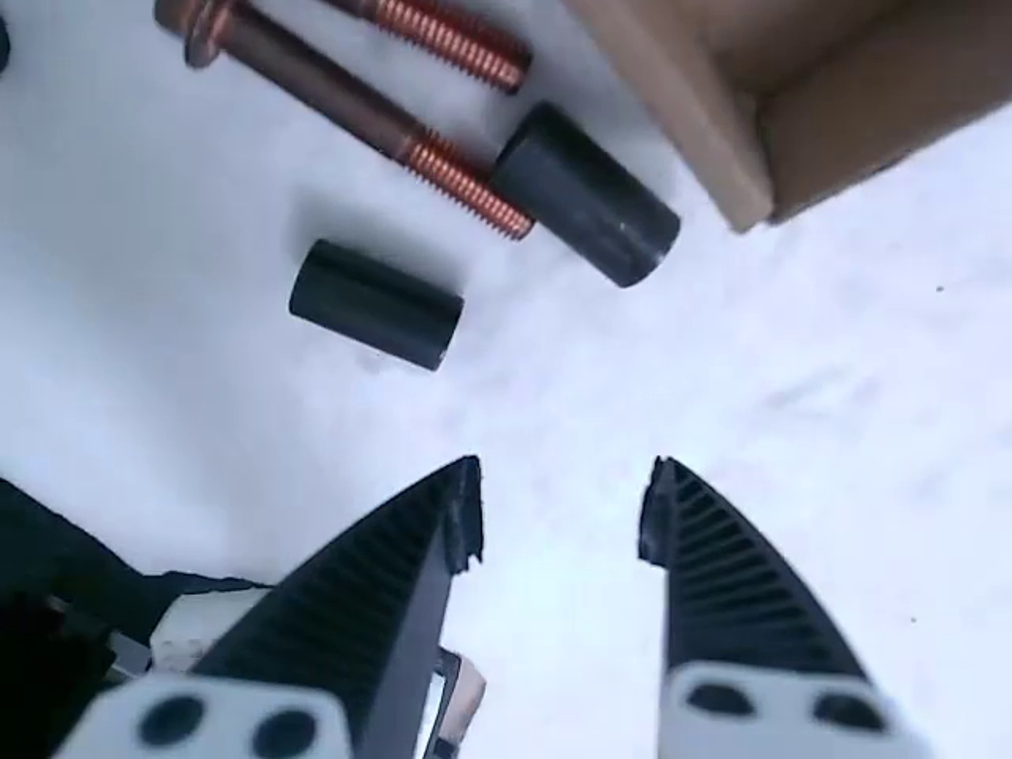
The distance from the camera to the tip sleeve near x=585, y=192 is 12.7 centimetres.
From the image, the width of the tip sleeve near x=585, y=192 is estimated at 1.7 centimetres.
Judging from the image, the tip sleeve near x=585, y=192 is about 3.5 centimetres long.
